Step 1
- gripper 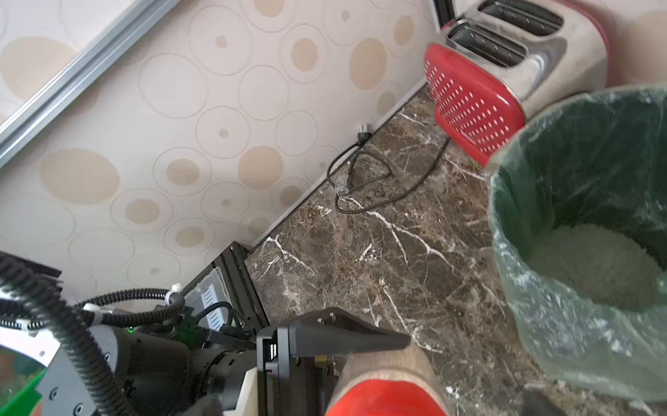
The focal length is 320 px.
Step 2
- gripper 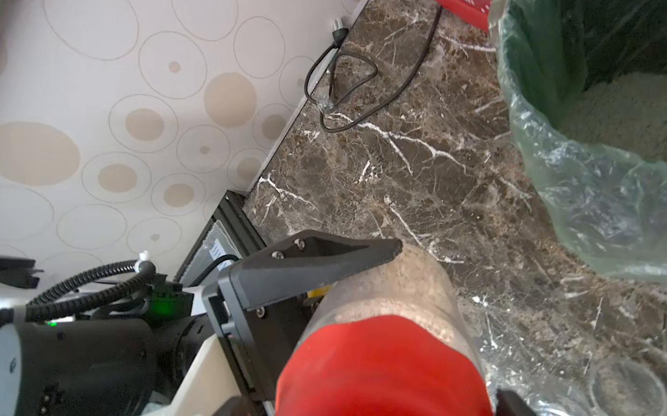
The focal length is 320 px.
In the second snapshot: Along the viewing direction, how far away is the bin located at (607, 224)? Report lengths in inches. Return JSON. {"result_in": 6.1}
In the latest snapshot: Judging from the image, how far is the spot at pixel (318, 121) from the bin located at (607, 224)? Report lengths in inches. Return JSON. {"result_in": 21.9}
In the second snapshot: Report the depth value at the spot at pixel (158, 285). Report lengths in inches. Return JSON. {"result_in": 10.7}
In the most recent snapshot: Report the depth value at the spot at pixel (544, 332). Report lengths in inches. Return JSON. {"result_in": 13.5}
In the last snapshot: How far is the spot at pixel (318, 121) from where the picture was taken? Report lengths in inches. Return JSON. {"result_in": 25.9}
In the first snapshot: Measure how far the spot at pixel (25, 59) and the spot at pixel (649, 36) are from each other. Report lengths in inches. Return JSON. {"result_in": 34.9}
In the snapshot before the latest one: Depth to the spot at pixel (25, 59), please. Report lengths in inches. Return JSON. {"result_in": 20.2}
